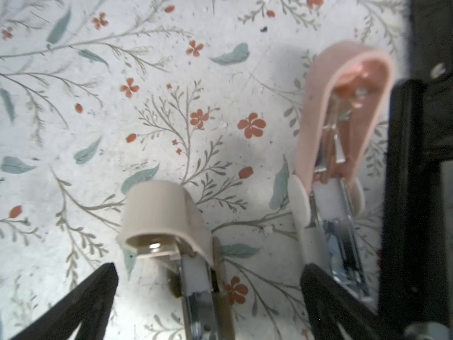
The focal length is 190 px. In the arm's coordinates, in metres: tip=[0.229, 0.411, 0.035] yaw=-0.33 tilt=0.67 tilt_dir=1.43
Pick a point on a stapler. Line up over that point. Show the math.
Stapler: at (336, 176)
Where the gripper would land: (208, 271)
Error right in the image ≈ 0.064 m
Error up in the image ≈ 0.043 m
Image right, in the arm's axes = (cos(yaw), sin(yaw)) = (cos(-0.33), sin(-0.33)) = (0.946, -0.324)
Image up, in the arm's axes = (-sin(yaw), cos(yaw)) = (0.324, 0.946)
Move = error right × image right + error up × image up = 0.064 × (0.946, -0.324) + 0.043 × (0.324, 0.946) = (0.074, 0.020) m
Goal = tip + move = (0.229, 0.411) + (0.074, 0.020) = (0.303, 0.431) m
Distance to move = √(0.074² + 0.020²) = 0.077 m
Already lined up (within 0.02 m)? 0.077 ≥ 0.02, so no
